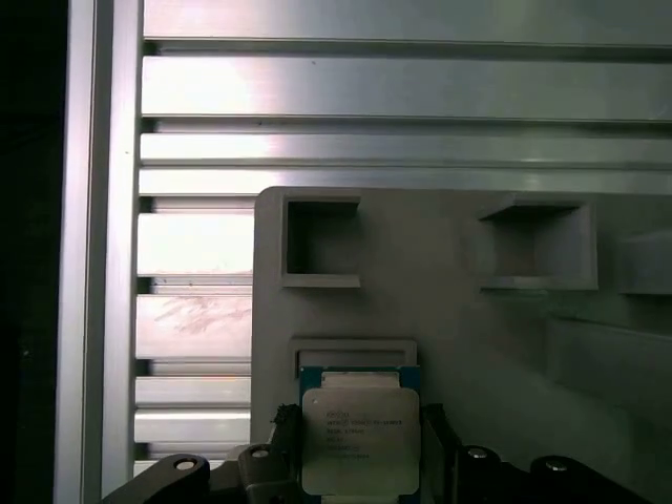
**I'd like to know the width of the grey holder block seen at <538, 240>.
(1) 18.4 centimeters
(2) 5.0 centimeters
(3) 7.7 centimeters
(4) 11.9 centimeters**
2

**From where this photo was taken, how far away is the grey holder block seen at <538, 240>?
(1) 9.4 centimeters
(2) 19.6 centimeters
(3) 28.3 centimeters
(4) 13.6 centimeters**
2

